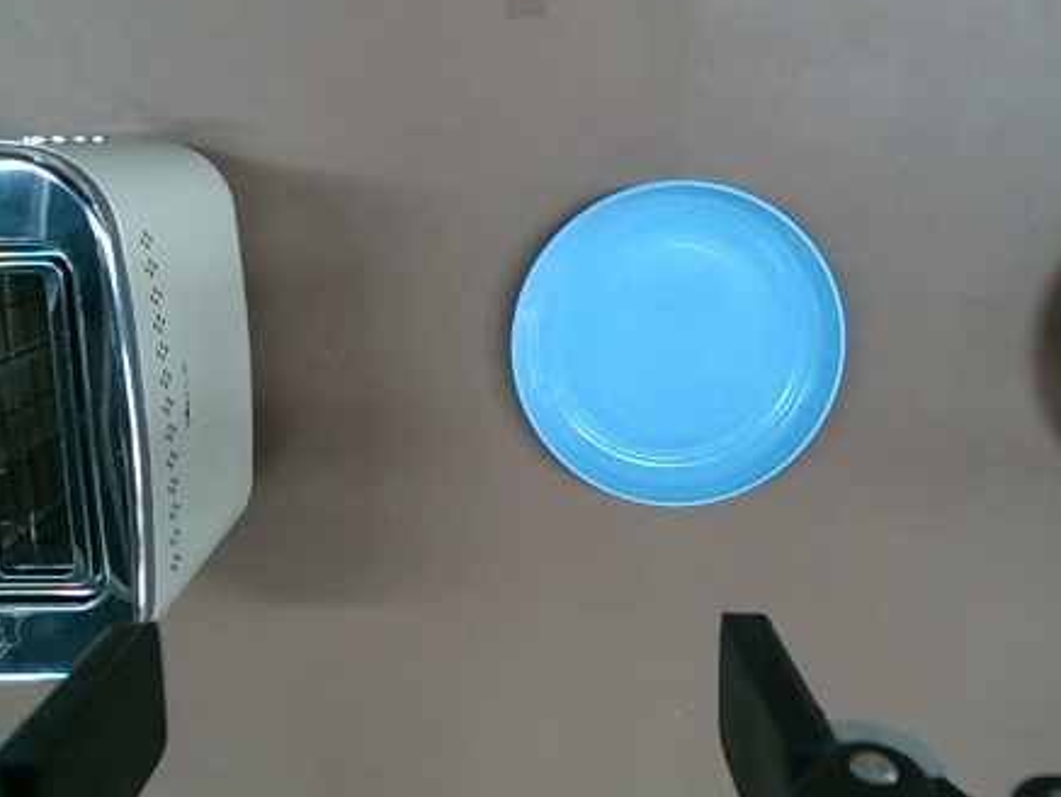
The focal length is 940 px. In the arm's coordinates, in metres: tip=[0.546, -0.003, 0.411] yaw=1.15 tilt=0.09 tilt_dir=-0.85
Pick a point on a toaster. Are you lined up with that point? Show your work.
Toaster: at (18, 394)
Where the gripper would land: (516, 270)
Gap right in the image ≈ -0.234 m
Gap up in the image ≈ -0.033 m
Image right, in the arm's axes = (cos(yaw), sin(yaw)) = (cos(1.15), sin(1.15)) = (0.408, 0.913)
Image up, in the arm's axes = (-sin(yaw), cos(yaw)) = (-0.913, 0.408)
Move = gap right · image right + gap up · image up = -0.234 · (0.408, 0.913) + (-0.033) · (-0.913, 0.408) = (-0.065, -0.227) m
Goal = tip + move = (0.546, -0.003) + (-0.065, -0.227) = (0.481, -0.230) m
Distance to move = √((-0.065)² + (-0.227)²) = 0.236 m
Lined up (within 0.02 m)? 0.236 ≥ 0.02, so no
